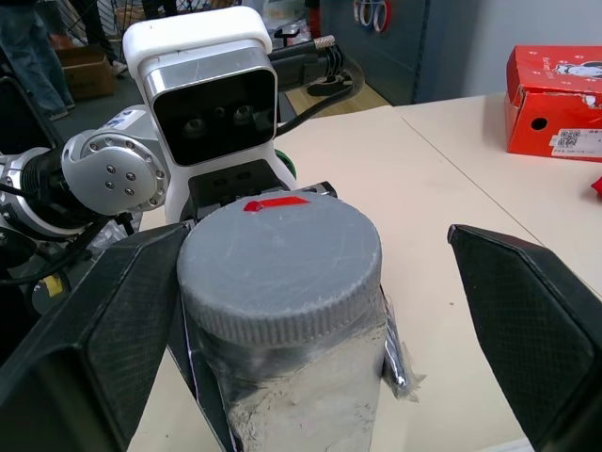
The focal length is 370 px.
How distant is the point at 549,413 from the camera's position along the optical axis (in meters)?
0.062

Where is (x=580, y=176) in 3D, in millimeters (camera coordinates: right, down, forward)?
(340, -54, 433)

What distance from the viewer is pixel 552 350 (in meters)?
0.061

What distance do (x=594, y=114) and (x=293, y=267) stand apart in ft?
1.700

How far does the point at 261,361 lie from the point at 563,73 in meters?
0.574

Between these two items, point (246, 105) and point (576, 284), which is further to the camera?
point (246, 105)

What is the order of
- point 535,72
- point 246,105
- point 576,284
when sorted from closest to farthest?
point 576,284
point 246,105
point 535,72

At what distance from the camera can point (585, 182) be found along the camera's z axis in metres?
0.424

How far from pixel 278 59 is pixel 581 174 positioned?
45.3 cm

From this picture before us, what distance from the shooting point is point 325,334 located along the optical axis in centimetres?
6.7

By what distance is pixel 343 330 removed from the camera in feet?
0.238

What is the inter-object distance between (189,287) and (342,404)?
46mm

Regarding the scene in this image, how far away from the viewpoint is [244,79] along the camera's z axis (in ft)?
0.370

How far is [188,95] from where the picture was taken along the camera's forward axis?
0.110 metres

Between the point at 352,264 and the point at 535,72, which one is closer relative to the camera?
the point at 352,264

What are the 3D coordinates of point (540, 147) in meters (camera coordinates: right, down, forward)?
(0.314, -0.096, 0.467)

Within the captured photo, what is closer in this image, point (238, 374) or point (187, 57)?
point (238, 374)

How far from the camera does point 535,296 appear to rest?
65 mm

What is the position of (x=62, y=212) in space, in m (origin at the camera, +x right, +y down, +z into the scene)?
(-0.156, -0.007, 0.247)

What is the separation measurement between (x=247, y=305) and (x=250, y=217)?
29 millimetres

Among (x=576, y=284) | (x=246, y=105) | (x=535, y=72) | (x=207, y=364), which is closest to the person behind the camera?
(x=576, y=284)

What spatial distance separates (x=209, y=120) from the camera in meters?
0.122

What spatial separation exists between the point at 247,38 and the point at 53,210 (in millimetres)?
198
